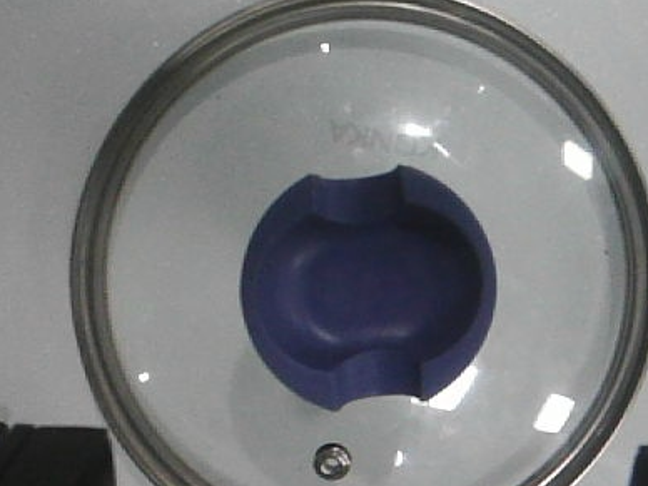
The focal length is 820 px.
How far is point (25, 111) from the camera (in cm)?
24.8
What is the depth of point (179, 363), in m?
0.251
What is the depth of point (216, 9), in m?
0.247
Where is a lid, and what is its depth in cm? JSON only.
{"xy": [368, 264], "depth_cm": 20.8}
